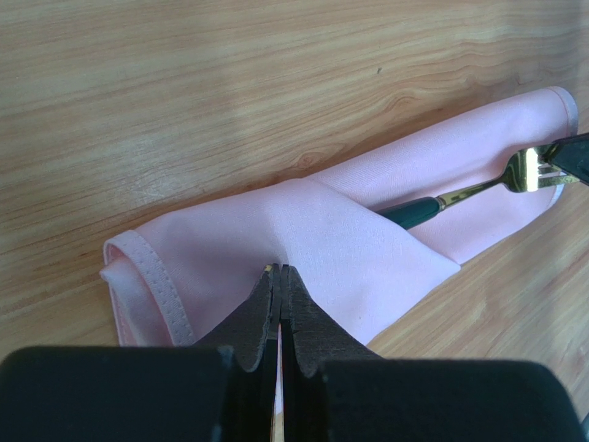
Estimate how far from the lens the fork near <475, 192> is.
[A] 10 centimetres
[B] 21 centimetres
[B] 21 centimetres
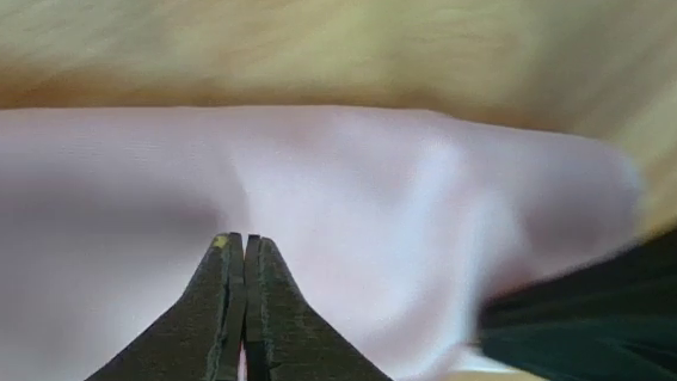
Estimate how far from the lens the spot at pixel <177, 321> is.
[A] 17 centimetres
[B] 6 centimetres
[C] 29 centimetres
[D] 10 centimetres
[D] 10 centimetres
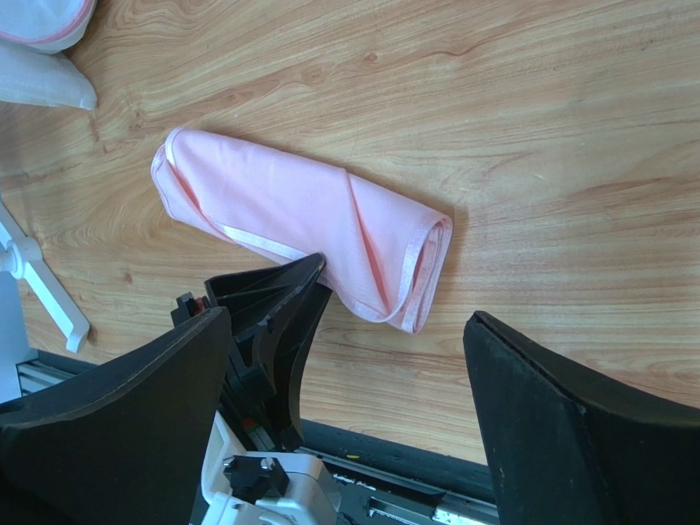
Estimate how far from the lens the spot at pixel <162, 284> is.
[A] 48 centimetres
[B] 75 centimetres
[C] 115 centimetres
[A] 48 centimetres
